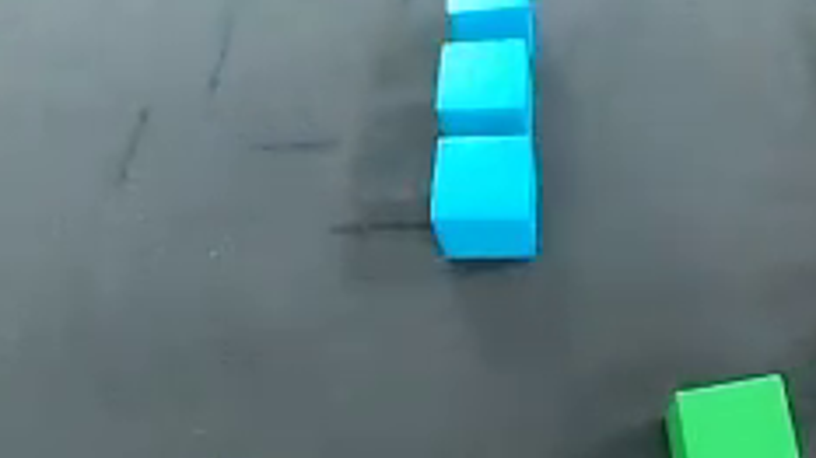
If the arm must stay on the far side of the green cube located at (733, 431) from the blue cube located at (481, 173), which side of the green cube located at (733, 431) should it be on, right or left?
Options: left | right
right
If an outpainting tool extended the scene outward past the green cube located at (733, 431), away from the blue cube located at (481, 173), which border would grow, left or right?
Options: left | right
right
